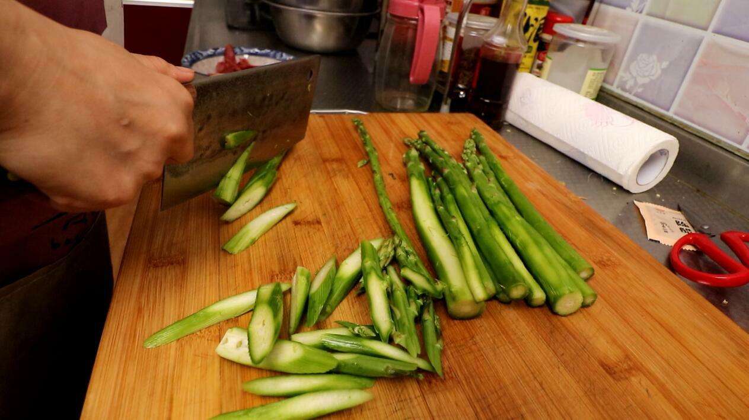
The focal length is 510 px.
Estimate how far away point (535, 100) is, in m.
0.68
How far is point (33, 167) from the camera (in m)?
0.28
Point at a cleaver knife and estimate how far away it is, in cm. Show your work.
Pixel: (242, 111)
Opposite edges: (161, 192), (318, 55)
Span in the image = √((318 − 161)² + (192 − 55)²) = 208 px
Physical span ≈ 18.8 cm
Distance from the camera = focal length × physical span ÷ span in the image = 510 × 18.8 ÷ 208 = 46.1 cm
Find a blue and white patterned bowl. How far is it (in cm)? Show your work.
Pixel: (217, 55)
Opposite edges: (182, 61), (293, 55)
Span in the image = √((293 − 182)² + (61 − 55)²) = 111 px
Physical span ≈ 15.3 cm
Distance from the camera = focal length × physical span ÷ span in the image = 510 × 15.3 ÷ 111 = 70.3 cm
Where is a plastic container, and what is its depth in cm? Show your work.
Pixel: (579, 57)
Opposite edges: (560, 85), (601, 28)
Span in the image = √((601 − 560)² + (85 − 28)²) = 70 px
Physical span ≈ 9.5 cm
Distance from the camera = focal length × physical span ÷ span in the image = 510 × 9.5 ÷ 70 = 69.2 cm
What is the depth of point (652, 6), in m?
0.65
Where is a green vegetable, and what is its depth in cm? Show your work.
Pixel: (392, 218)
Opposite edges: (353, 119), (434, 297)
Span in the image = √((434 − 353)² + (297 − 119)²) = 196 px
Physical span ≈ 17.7 cm
Distance from the camera = focal length × physical span ÷ span in the image = 510 × 17.7 ÷ 196 = 46.1 cm
